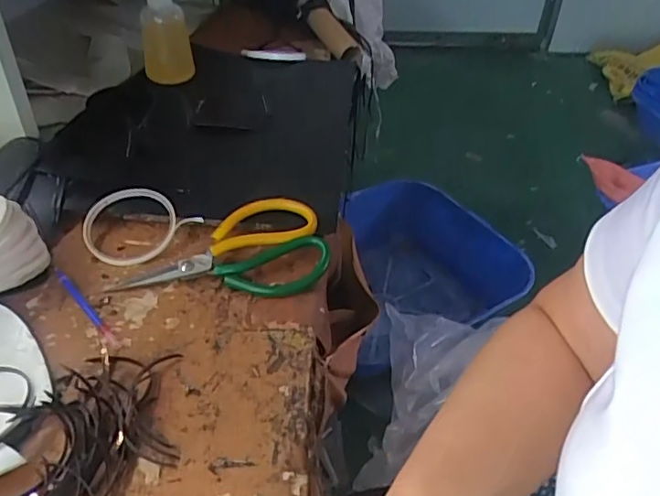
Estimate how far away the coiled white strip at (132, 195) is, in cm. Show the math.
Edges: (83, 222), (203, 222)
Physical size across the view ≈ 11.6 cm
Apparent size = 203 − 83 = 120 px
Focal length ≈ 560 px
Depth = focal length × physical size / apparent size = 560 × 11.6 / 120 = 54.1 cm
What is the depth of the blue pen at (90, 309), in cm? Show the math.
Edges: (55, 268), (118, 346)
Physical size across the view ≈ 8.3 cm
Apparent size = √((118 − 55)² + (346 − 268)²) = 100 px
Depth = focal length × physical size / apparent size = 560 × 8.3 / 100 = 46.5 cm
